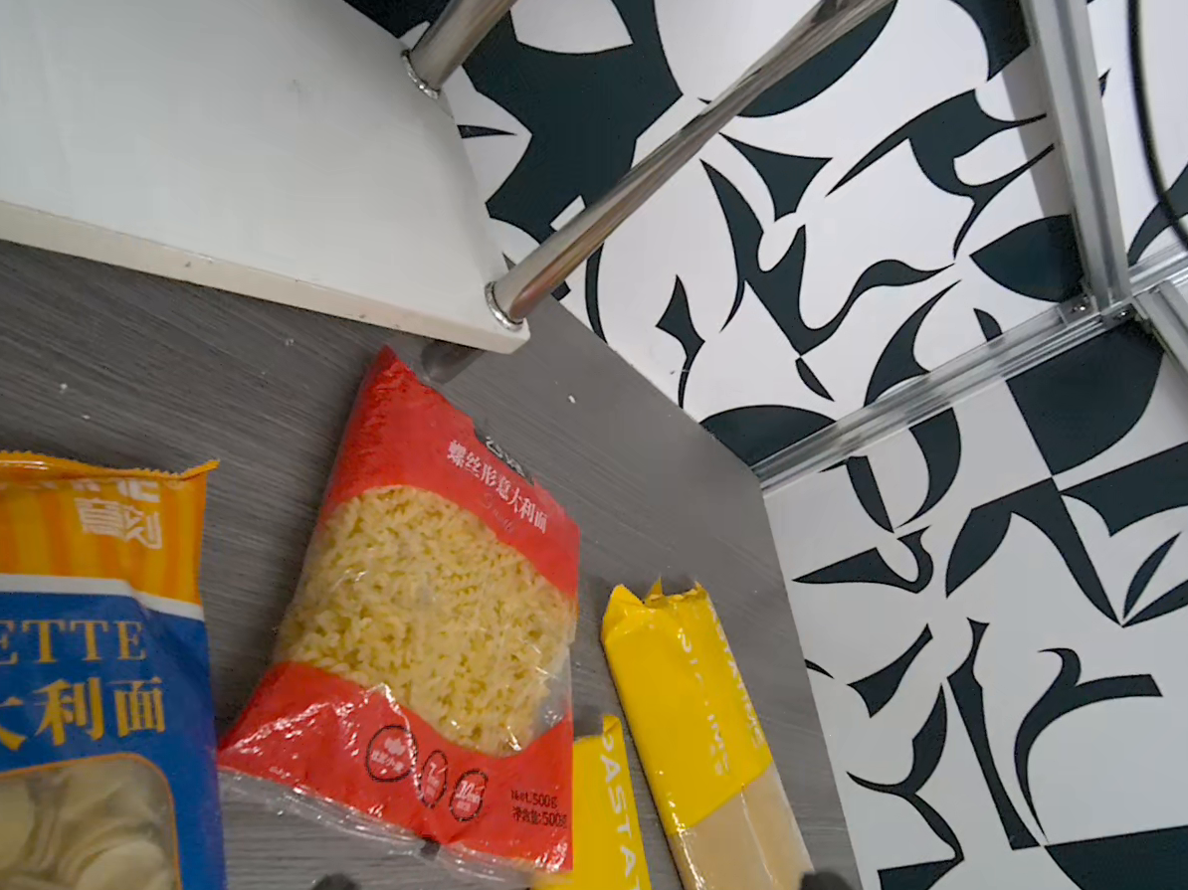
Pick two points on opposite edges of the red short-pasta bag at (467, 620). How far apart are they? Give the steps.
Physical size: about 18.6 cm
Opposite edges: (386, 826), (524, 477)
Apparent size = sqrt((524 - 386)^2 + (826 - 477)^2) = 375 px
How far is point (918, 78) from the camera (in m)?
0.537
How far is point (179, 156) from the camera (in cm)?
25.3
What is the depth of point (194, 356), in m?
0.302
